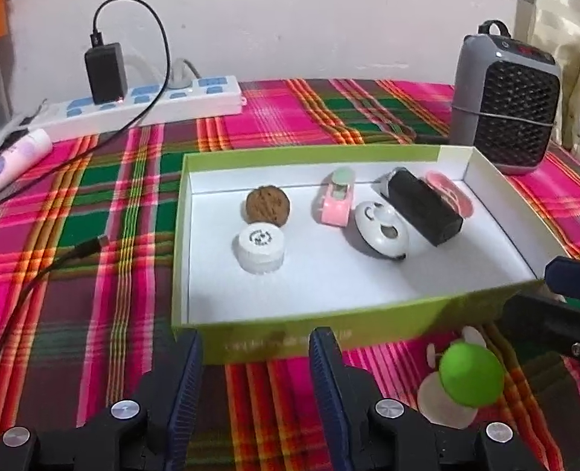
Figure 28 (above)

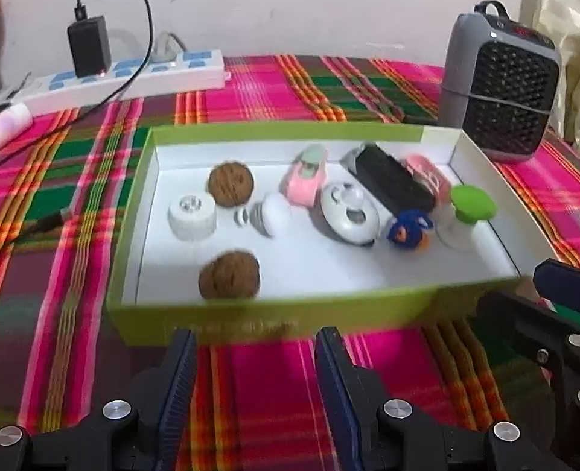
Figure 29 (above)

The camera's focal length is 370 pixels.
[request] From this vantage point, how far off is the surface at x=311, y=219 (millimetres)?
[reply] 231
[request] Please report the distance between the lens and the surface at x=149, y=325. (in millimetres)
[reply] 146
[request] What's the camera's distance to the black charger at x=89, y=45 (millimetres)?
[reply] 323
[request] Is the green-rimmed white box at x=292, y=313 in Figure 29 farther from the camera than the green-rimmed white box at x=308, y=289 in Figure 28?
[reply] no
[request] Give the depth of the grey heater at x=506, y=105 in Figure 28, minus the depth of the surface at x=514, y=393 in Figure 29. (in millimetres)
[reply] 122
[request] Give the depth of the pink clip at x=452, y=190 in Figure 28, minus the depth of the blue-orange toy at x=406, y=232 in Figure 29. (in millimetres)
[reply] 64
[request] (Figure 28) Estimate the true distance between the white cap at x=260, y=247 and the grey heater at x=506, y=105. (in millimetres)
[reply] 253
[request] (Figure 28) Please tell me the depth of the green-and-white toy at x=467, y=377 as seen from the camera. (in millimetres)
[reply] 138
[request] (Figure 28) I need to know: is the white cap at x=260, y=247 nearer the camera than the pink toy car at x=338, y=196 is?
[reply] yes
